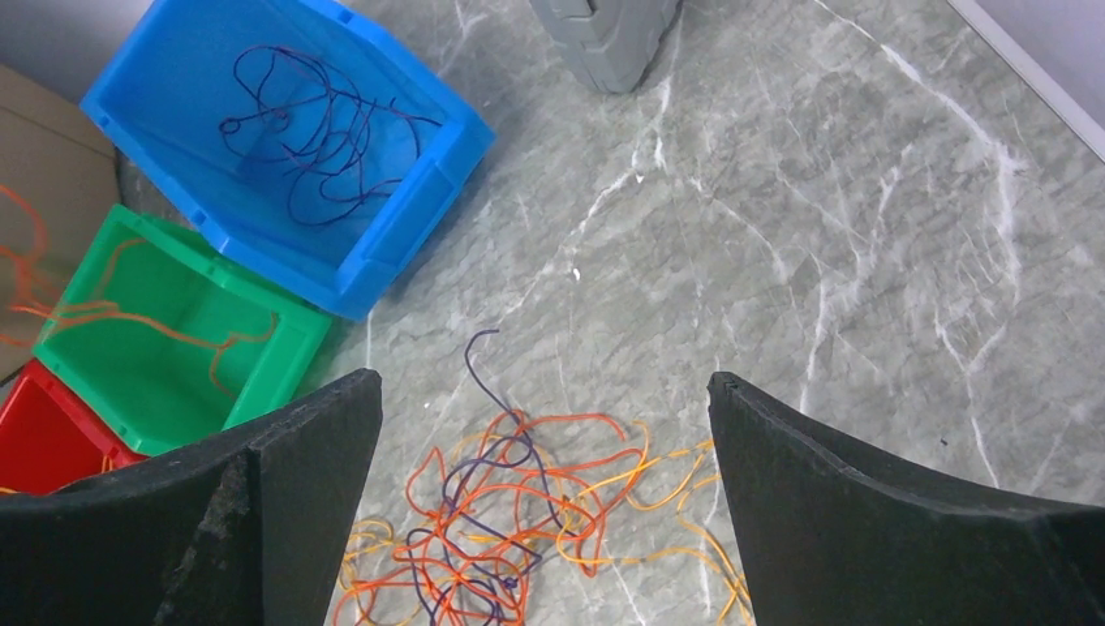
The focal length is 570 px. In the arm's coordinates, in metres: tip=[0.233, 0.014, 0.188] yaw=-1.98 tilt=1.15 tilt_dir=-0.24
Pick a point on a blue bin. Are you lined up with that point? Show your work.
Blue bin: pixel (254, 91)
Going straight down, the gripper lands at: (667, 422)
Offset right in the picture ≈ -0.317 m
Offset up in the picture ≈ 0.267 m
Picture right, in the arm's axes = (cos(yaw), sin(yaw)) = (cos(-1.98), sin(-1.98)) = (-0.398, -0.917)
Picture up, in the arm's axes = (-sin(yaw), cos(yaw)) = (0.917, -0.398)
Move = offset right × picture right + offset up × picture up = -0.317 × (-0.398, -0.917) + 0.267 × (0.917, -0.398) = (0.371, 0.184) m
New position = tip + move = (0.233, 0.014) + (0.371, 0.184) = (0.604, 0.198) m
Distance to move = √(0.371² + 0.184²) = 0.414 m
Lined up (within 0.02 m)? 0.414 ≥ 0.02, so no
